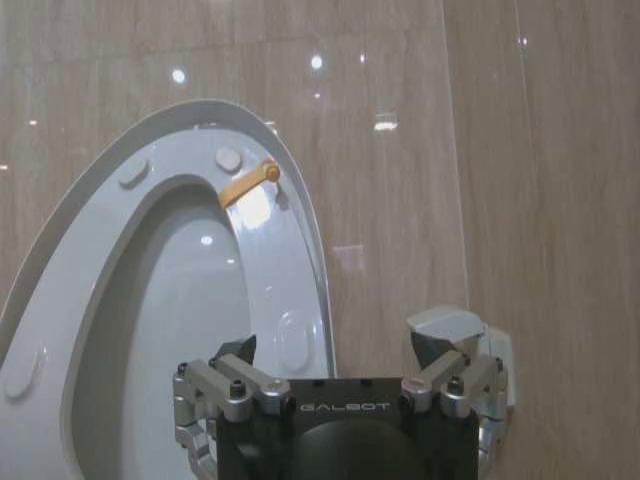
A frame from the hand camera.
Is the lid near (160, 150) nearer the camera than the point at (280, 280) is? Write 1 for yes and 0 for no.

0

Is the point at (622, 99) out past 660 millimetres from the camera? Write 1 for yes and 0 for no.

0

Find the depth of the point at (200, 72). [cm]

roughly 66.5 centimetres

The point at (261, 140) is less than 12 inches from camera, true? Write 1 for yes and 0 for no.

0

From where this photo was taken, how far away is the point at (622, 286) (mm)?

roughly 297 millimetres

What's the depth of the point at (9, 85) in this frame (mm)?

roughly 672 millimetres

